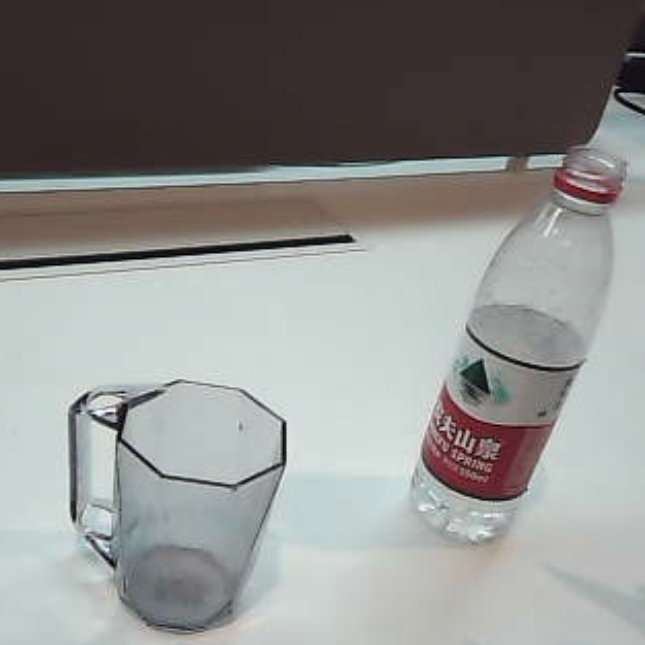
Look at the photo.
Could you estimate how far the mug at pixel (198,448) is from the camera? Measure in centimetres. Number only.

46.8

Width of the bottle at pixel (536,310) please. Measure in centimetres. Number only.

6.0

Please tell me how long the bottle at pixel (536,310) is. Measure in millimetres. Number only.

229

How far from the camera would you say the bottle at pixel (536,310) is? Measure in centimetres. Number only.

46.6

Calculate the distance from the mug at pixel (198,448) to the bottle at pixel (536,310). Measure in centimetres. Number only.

18.2

